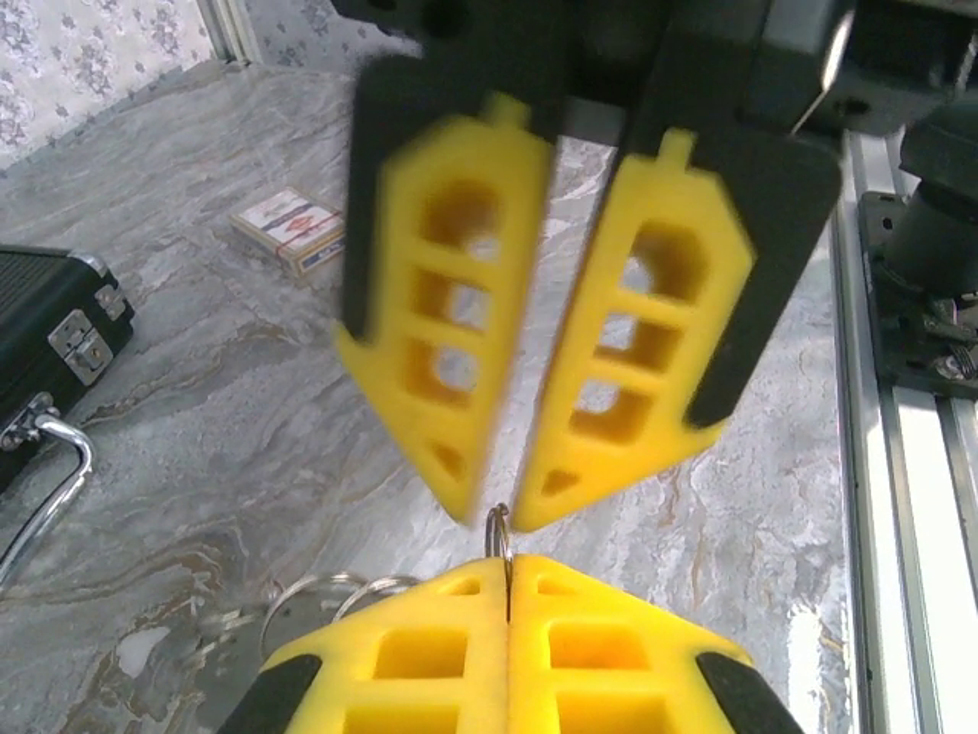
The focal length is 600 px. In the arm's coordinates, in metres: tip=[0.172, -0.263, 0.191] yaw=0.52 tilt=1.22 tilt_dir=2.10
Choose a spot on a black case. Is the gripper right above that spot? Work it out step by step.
Black case: at (66, 312)
Spot straight below the gripper: below the picture
Offset right in the picture ≈ -0.251 m
Offset up in the picture ≈ 0.215 m
Picture right, in the arm's axes = (cos(yaw), sin(yaw)) = (cos(0.52), sin(0.52)) = (0.868, 0.497)
Picture up, in the arm's axes = (-sin(yaw), cos(yaw)) = (-0.497, 0.868)
Move = offset right × picture right + offset up × picture up = -0.251 × (0.868, 0.497) + 0.215 × (-0.497, 0.868) = (-0.325, 0.062) m
Goal = tip + move = (0.172, -0.263) + (-0.325, 0.062) = (-0.153, -0.201) m
Distance to move = √((-0.325)² + 0.062²) = 0.331 m
Lined up (within 0.02 m)? 0.331 ≥ 0.02, so no
